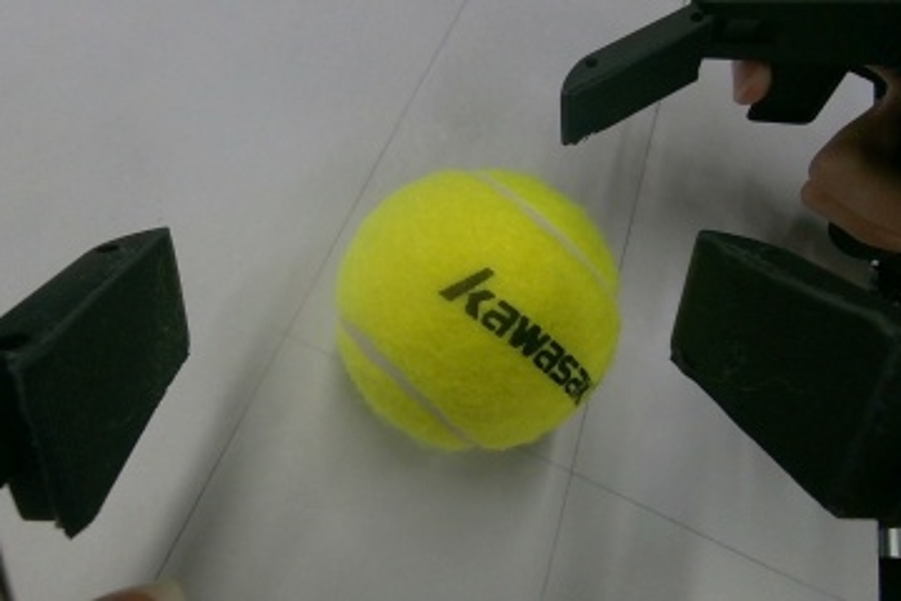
The breadth of the yellow tennis ball is about 0.061 meters.
